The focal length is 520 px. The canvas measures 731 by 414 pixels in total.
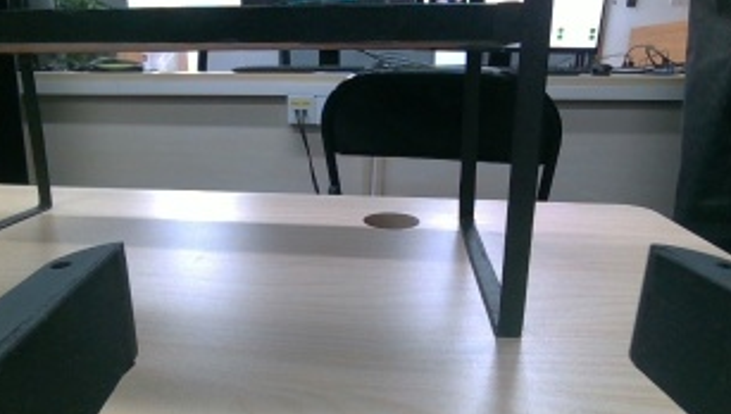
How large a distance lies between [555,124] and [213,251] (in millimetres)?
750

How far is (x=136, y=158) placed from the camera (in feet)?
5.311

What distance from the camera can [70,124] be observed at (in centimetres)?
160.9

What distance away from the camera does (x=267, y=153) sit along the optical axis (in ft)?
5.223

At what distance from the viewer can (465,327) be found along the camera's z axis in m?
0.310

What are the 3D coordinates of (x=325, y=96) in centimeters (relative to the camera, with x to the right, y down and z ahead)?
(-12.5, -33.1, 156.5)

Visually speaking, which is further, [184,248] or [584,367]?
[184,248]

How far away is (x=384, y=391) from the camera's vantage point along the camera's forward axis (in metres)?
0.248

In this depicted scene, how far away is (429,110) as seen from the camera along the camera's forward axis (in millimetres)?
974

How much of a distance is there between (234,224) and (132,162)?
130.3 cm

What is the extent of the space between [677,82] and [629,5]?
8.110 feet

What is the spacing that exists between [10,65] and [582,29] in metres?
1.711

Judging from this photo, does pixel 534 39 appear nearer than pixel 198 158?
Yes

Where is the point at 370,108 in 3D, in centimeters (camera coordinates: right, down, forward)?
(0.7, -18.4, 98.1)

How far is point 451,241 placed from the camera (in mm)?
460

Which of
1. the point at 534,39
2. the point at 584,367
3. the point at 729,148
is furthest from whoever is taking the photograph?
the point at 729,148

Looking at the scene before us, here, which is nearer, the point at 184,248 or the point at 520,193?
the point at 520,193

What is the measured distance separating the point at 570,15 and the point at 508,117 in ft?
3.228

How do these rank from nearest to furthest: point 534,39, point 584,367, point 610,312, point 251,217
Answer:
1. point 534,39
2. point 584,367
3. point 610,312
4. point 251,217

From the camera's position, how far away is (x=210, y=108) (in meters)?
1.570

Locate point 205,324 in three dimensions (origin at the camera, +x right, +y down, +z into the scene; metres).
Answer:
(-0.097, 0.071, 0.305)

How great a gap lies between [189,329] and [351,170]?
1.307 m

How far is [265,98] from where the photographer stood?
1.558m
